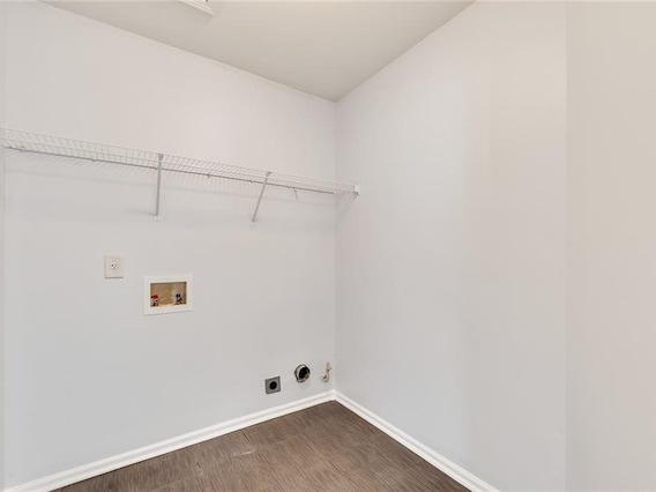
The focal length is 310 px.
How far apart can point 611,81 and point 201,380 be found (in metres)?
2.39

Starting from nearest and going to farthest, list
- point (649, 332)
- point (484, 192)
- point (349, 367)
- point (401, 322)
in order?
1. point (649, 332)
2. point (484, 192)
3. point (401, 322)
4. point (349, 367)

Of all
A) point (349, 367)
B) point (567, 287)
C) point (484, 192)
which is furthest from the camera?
point (349, 367)

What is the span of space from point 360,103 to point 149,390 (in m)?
2.28

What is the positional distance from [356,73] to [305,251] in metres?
1.29

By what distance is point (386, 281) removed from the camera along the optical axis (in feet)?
6.53

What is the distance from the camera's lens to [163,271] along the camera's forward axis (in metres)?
1.79

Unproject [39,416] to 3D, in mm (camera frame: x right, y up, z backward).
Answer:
(-1387, -821, -1505)

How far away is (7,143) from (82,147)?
0.87ft

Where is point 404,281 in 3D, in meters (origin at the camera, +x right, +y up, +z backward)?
(0.47, -0.21, -1.86)

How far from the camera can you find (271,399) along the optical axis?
7.10 feet

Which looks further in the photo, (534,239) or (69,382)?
(69,382)

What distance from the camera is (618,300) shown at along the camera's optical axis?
39.7 inches

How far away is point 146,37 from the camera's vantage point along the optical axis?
5.78 feet

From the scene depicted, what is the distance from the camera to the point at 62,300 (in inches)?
60.8

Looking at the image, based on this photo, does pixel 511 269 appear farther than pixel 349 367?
No

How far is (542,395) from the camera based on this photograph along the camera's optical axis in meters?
1.23

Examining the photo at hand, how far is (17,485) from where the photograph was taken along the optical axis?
1.46 m

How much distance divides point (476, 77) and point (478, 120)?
0.21m

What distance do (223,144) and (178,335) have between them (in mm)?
1211

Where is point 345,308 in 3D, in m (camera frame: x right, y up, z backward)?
(0.14, -0.48, -2.35)

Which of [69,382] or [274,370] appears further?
[274,370]

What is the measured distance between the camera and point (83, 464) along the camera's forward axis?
159 cm
